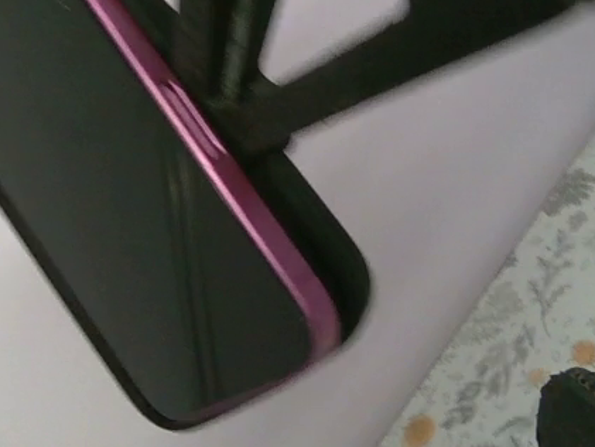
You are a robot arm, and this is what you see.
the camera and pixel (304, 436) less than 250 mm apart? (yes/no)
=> No
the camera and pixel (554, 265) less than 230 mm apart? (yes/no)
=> No
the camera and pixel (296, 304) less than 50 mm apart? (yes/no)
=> No
